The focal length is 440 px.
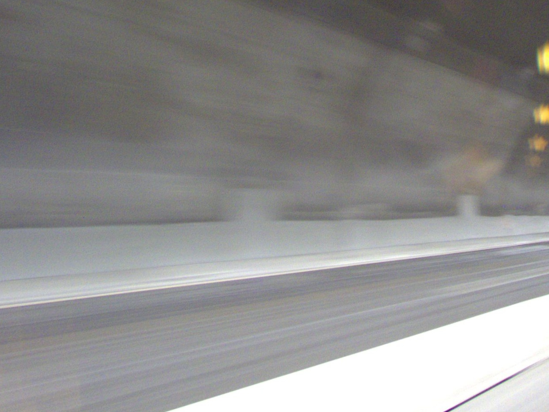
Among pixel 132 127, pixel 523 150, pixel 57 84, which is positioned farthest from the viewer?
pixel 523 150

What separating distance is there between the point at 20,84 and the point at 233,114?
413 centimetres

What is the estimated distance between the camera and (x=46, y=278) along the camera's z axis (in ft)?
26.5

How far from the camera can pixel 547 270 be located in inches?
361

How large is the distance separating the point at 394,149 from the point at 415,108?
139cm

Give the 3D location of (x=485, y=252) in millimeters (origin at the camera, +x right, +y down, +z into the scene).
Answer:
(6330, 1346, 12606)

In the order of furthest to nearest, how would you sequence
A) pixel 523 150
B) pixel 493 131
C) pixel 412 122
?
1. pixel 523 150
2. pixel 493 131
3. pixel 412 122

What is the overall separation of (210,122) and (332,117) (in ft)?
11.8

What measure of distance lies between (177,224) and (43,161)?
8.99ft

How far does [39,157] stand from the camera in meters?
8.41

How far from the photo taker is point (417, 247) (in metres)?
13.2

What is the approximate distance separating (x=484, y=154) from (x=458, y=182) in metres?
1.81

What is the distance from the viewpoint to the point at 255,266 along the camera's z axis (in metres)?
9.61

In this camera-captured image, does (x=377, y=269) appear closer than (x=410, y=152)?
Yes

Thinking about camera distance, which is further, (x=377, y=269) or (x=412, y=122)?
(x=412, y=122)

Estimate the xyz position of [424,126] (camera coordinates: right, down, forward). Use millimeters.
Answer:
(5015, -2548, 14206)

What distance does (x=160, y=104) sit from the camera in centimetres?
936

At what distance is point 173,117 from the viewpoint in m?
9.61

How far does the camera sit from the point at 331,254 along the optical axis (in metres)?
11.3

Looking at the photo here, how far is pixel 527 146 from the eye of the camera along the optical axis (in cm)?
1847

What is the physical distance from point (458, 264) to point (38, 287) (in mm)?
8623

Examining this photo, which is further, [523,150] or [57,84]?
[523,150]

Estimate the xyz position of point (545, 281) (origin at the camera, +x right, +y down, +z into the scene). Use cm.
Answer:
(515, 139, 789)
